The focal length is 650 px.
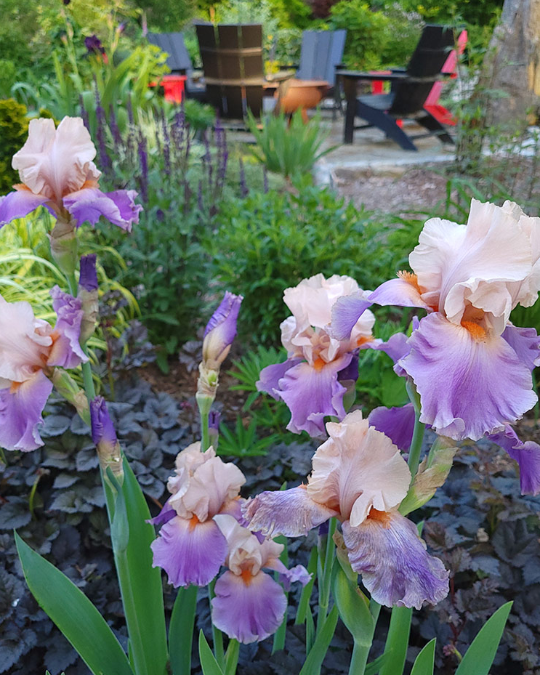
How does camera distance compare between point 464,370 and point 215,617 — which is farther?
point 215,617

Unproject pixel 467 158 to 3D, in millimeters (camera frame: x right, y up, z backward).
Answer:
(1367, 1238, -4596)

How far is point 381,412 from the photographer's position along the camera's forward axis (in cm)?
70

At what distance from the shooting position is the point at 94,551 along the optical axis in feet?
4.91

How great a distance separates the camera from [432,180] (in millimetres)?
4918

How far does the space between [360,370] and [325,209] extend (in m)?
0.93

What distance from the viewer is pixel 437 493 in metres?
1.45

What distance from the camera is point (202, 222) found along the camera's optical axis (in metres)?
2.82

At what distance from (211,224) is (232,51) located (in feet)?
12.3

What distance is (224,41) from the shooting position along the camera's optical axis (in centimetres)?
611

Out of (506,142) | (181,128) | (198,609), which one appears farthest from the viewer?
(506,142)

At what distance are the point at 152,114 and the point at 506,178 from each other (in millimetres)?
2406

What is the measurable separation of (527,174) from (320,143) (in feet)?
5.25

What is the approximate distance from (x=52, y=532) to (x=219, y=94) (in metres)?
5.80

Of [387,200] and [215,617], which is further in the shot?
[387,200]

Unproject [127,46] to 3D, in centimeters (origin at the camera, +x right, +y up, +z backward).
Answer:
(-143, 291, -648)

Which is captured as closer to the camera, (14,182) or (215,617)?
(215,617)

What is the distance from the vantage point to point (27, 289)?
2205 millimetres

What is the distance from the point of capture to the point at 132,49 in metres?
6.44

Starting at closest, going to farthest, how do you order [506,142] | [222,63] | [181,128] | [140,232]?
[140,232] < [181,128] < [506,142] < [222,63]

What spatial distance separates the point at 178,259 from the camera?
2.53 m

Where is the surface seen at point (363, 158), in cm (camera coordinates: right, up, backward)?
(83, 159, -584)

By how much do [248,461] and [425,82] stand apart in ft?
16.6
